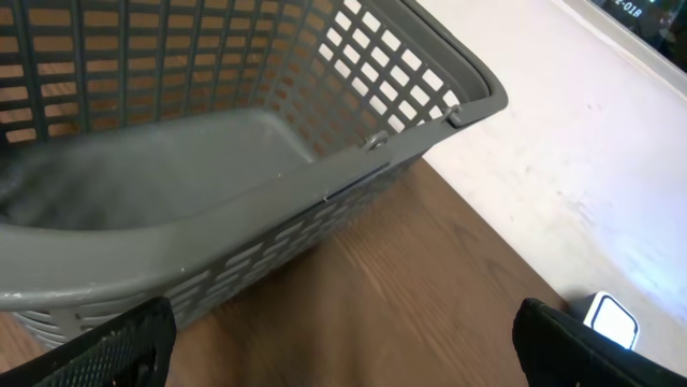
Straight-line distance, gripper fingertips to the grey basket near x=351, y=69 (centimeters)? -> 39.2
